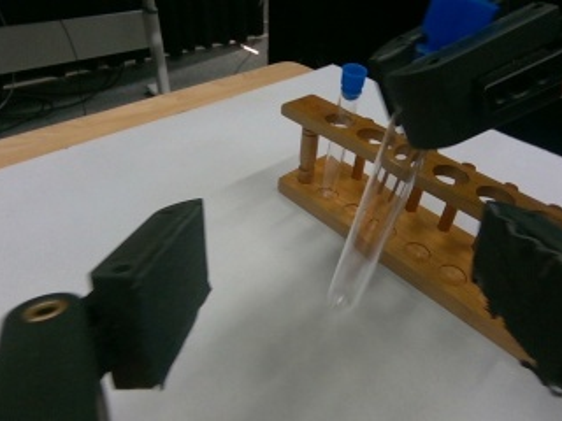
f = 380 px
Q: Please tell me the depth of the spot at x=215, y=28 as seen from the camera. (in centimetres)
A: 233.8 centimetres
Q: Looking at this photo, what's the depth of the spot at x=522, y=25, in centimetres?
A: 8.2 centimetres
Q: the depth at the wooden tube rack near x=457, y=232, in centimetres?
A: 29.4 centimetres
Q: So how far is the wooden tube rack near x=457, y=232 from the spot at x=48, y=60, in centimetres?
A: 171.1 centimetres
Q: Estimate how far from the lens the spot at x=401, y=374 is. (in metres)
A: 0.221 metres
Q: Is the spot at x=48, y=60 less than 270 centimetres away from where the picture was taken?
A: yep
